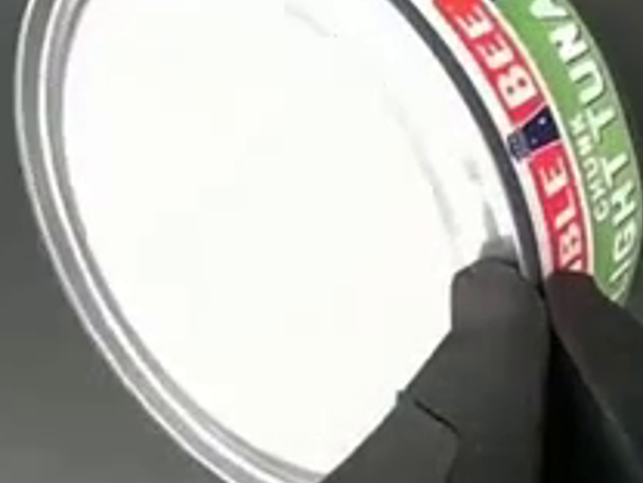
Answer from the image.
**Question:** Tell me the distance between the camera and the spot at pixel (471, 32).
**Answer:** 10.1cm

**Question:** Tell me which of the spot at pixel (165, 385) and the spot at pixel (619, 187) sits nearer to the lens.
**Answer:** the spot at pixel (619, 187)

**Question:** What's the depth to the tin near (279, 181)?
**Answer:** 12.0cm

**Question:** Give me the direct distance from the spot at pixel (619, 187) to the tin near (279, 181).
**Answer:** 4.0cm

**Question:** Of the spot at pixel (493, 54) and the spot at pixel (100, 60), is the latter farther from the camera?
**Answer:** yes

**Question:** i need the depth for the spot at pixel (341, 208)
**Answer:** 11.6cm

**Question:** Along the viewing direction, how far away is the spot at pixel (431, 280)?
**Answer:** 11.2cm

